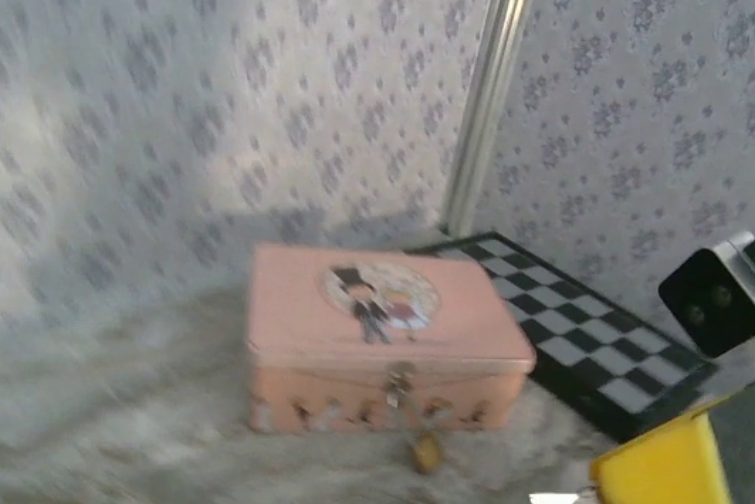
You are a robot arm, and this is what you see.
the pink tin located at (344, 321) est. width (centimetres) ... 24.3
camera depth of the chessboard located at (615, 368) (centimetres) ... 58.5
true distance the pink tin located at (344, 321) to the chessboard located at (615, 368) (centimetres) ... 29.5
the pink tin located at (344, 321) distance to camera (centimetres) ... 47.5
